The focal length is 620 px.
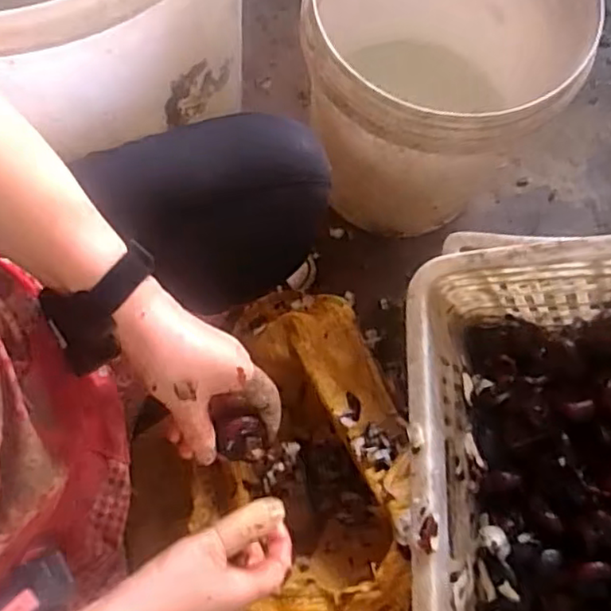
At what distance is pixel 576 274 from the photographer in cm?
48.4

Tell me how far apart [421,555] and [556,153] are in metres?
0.763

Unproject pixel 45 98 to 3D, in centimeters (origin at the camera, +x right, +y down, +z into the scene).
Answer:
(-25.0, -19.9, 57.5)

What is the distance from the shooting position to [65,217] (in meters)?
0.388

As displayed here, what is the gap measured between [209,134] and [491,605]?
0.464 metres

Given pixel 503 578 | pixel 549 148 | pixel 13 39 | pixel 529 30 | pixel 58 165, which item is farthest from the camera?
pixel 549 148

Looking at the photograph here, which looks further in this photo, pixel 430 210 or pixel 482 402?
pixel 430 210

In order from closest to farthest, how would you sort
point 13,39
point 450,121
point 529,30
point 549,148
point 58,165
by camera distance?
point 58,165 → point 13,39 → point 450,121 → point 529,30 → point 549,148

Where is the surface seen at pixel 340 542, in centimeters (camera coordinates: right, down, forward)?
(3.8, 26.5, 73.1)

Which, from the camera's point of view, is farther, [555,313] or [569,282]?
[555,313]

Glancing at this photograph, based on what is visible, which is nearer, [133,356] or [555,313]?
[133,356]

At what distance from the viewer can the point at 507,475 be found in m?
0.586

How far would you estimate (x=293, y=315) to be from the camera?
0.702 meters

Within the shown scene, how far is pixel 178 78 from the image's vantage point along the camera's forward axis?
2.152ft

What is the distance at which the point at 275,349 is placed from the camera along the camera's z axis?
0.703m

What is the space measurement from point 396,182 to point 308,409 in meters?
0.306

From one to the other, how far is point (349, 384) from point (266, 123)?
11.80 inches

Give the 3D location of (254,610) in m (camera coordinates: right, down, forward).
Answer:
(-0.050, 0.288, 0.616)

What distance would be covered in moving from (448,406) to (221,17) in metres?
0.469

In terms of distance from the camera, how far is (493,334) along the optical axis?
2.082ft

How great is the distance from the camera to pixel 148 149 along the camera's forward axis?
521 millimetres

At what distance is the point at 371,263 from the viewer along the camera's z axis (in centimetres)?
93.4

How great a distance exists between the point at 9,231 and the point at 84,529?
0.250 m
